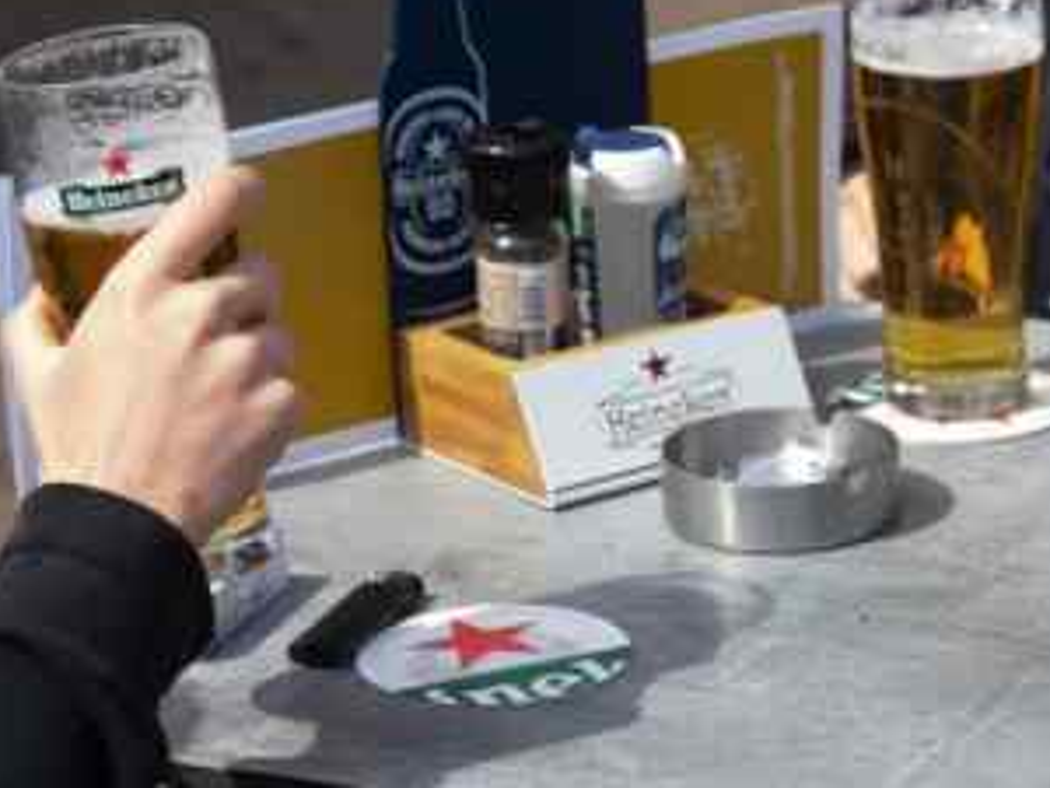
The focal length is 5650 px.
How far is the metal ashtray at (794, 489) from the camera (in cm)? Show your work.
Edges: (659, 480), (900, 480)
Physical span ≈ 9.3 cm
Span in the image = 900 − 659 = 241 px
Depth = focal length × physical span / span in the image = 5650 × 9.3 / 241 = 218.0 cm
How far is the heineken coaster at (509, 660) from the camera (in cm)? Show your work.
Edges: (358, 655), (629, 654)
Physical span ≈ 10.0 cm
Span in the image = √((629 − 358)² + (655 − 654)²) = 271 px
Depth = focal length × physical span / span in the image = 5650 × 10.0 / 271 = 208.5 cm
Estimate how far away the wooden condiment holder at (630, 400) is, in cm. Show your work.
Edges: (408, 423), (809, 385)
Physical span ≈ 16.0 cm
Span in the image = √((809 − 408)² + (423 − 385)²) = 403 px
Depth = focal length × physical span / span in the image = 5650 × 16.0 / 403 = 224.3 cm
